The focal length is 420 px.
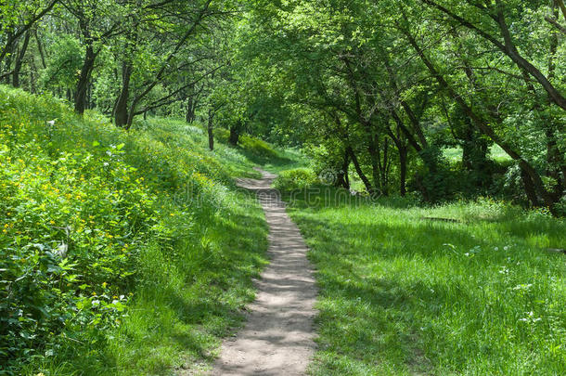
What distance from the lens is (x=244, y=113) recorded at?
72.1 ft

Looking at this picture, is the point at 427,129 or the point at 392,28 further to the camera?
the point at 427,129

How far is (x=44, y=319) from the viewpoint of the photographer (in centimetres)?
380

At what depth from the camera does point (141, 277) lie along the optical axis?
5.87m

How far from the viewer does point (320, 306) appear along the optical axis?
625cm

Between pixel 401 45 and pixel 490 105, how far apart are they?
4.05 m

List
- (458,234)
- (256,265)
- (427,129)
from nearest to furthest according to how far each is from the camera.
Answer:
(256,265)
(458,234)
(427,129)

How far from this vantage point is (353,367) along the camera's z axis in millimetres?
4523

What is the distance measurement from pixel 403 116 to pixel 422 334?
1517cm

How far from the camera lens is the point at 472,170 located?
58.9 ft

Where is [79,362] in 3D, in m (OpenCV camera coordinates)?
(-1.87, 1.60, 3.81)

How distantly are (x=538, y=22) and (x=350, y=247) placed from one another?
8.41m

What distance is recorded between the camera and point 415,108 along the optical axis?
18.0m

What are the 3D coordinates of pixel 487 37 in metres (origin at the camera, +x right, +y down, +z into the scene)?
(5.26, -3.87, 10.69)

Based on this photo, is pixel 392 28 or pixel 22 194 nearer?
pixel 22 194

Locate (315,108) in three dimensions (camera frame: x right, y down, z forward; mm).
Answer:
(1483, -3593, 18703)

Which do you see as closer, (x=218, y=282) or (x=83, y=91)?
(x=218, y=282)

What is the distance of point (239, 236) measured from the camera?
33.6 feet

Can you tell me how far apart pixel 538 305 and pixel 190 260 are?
5302 millimetres

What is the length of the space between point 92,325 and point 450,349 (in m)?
3.97

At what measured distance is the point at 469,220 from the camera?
1231cm

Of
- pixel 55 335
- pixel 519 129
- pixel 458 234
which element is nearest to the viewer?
pixel 55 335

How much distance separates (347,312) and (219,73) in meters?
21.7
